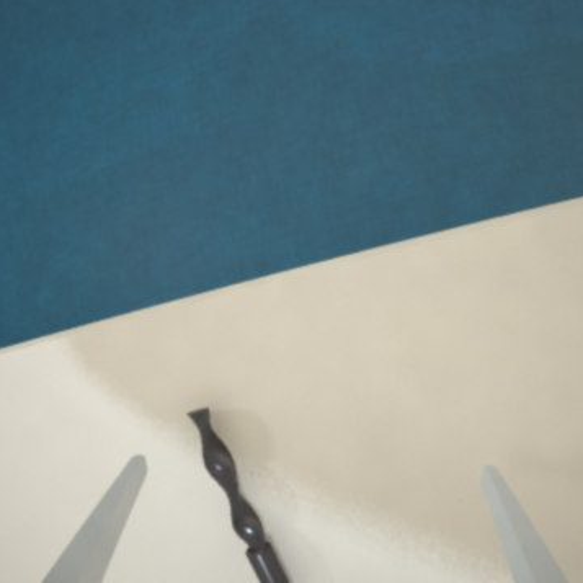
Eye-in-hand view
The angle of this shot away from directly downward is 11°.
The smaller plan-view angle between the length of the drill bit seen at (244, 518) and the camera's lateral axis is 70°.
